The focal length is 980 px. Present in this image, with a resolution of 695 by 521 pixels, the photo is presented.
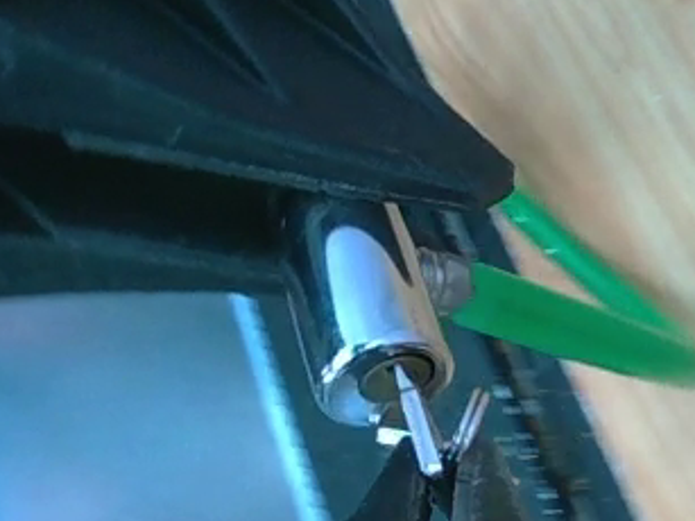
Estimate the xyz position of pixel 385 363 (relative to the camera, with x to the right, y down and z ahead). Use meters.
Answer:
(0.006, 0.015, 0.141)

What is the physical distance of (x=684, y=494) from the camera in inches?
12.41

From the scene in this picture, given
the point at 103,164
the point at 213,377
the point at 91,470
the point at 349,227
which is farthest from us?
the point at 91,470

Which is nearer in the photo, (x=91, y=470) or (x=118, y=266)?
(x=118, y=266)

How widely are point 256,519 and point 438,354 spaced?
0.36 meters

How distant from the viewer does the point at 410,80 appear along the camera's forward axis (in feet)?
0.56

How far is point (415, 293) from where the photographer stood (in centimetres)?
15.0

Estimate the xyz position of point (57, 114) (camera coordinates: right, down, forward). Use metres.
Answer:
(-0.041, -0.021, 0.152)

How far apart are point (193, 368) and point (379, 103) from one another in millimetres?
390

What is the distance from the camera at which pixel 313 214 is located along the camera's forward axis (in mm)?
160

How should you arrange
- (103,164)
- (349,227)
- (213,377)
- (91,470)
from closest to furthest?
1. (349,227)
2. (103,164)
3. (213,377)
4. (91,470)

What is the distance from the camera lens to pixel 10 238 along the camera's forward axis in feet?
0.56

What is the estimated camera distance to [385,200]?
0.521 feet

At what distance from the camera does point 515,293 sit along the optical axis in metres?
0.19

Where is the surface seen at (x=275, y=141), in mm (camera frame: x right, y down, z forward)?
(-10, -18, 153)

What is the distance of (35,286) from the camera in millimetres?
178

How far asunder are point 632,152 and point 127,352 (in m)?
0.34

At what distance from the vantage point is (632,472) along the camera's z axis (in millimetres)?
331

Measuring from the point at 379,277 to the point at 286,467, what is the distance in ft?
1.10

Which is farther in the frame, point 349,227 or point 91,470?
point 91,470

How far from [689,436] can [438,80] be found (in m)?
0.20
